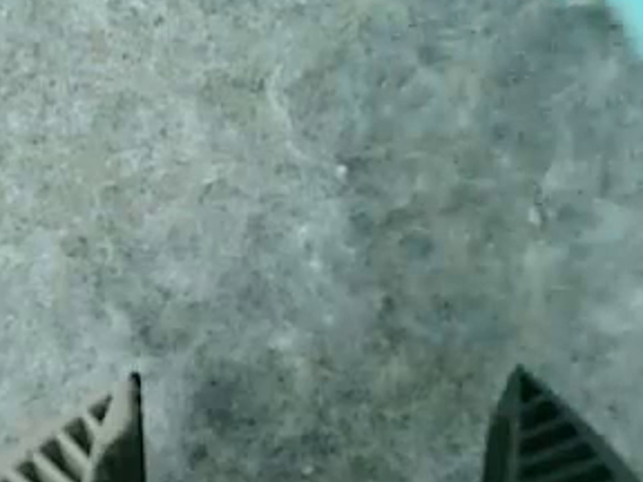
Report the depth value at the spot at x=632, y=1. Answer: 17.4 centimeters
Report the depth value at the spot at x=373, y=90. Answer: 17.5 centimeters
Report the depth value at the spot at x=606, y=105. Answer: 17.3 centimeters
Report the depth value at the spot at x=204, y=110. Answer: 17.5 centimeters
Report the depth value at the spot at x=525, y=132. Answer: 17.2 centimeters
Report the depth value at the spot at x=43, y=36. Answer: 17.9 centimeters
